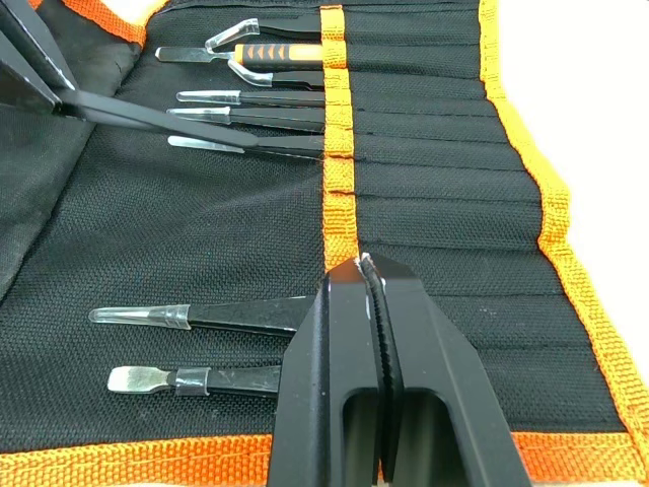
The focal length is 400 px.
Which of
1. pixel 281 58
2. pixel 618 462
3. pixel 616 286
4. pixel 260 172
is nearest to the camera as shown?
pixel 618 462

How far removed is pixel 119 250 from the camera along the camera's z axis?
0.372 feet

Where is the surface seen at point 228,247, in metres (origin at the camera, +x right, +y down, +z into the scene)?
(-0.027, 0.001, 0.112)

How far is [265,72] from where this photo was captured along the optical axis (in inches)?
6.69

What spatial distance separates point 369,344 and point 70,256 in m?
0.093

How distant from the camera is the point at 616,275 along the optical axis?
11.2 centimetres

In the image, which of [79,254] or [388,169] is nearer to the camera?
[79,254]

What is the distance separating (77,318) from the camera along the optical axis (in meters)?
0.100

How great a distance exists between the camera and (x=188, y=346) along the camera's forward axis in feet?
0.323

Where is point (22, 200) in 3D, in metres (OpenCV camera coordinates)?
(-0.088, -0.012, 0.114)

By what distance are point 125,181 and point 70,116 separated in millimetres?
25

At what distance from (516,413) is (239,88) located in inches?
5.86

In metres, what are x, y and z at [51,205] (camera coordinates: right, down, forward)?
(-0.082, -0.011, 0.118)

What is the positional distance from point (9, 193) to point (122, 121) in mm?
38

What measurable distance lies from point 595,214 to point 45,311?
16.4 cm

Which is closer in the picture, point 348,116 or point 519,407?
point 519,407

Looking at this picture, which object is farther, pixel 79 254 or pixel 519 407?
pixel 79 254

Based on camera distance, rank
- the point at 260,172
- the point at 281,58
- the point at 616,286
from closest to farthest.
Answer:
the point at 616,286 → the point at 260,172 → the point at 281,58

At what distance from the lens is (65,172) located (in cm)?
12.4

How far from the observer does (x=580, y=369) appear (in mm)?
96

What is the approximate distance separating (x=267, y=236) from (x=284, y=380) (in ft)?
0.192

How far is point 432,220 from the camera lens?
0.119 meters

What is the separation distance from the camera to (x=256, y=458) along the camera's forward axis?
8.5 cm
